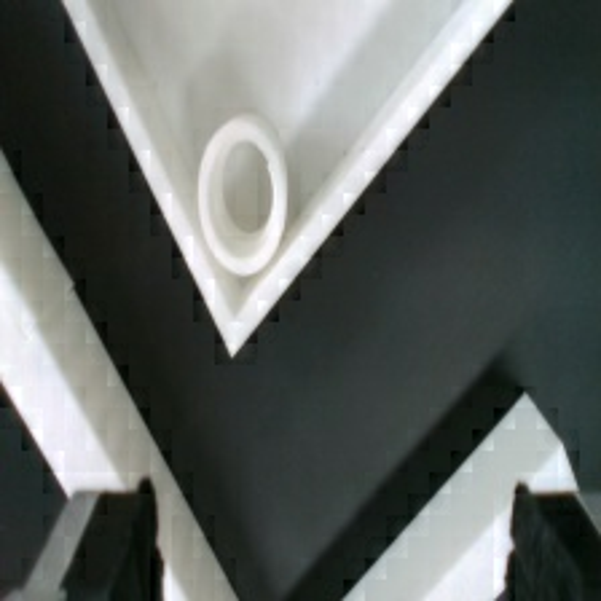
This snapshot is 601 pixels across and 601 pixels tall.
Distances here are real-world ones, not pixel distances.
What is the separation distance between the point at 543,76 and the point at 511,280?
0.168ft

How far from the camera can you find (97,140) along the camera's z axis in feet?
0.589

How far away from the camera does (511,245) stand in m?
0.193

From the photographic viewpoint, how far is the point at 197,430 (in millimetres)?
202

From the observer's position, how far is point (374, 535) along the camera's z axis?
0.704ft

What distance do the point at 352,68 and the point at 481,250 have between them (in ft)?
0.246

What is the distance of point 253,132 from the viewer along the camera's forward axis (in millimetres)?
170

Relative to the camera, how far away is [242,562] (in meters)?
0.214

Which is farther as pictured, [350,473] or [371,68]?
[350,473]

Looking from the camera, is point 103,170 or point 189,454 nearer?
point 103,170

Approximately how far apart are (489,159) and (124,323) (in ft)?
0.550

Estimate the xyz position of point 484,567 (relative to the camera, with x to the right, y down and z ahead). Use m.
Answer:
(0.080, 0.068, 0.190)

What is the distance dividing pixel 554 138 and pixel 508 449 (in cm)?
8.1

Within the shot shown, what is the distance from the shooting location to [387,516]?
21.3 centimetres

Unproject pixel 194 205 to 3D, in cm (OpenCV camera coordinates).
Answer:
(-4.8, -2.2, 18.3)

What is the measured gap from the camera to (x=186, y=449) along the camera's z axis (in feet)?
0.666

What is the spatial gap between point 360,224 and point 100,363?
117 millimetres

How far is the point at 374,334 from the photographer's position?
197 mm

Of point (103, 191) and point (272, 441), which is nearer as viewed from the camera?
point (103, 191)

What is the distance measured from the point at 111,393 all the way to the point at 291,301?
80 millimetres

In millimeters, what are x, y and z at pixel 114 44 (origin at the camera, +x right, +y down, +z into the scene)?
(-71, -53, 159)
